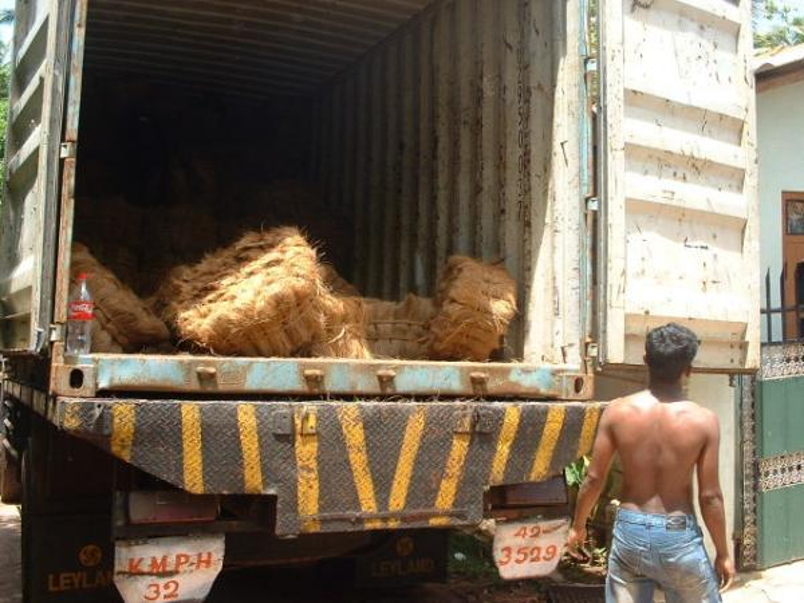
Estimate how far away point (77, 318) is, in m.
3.160
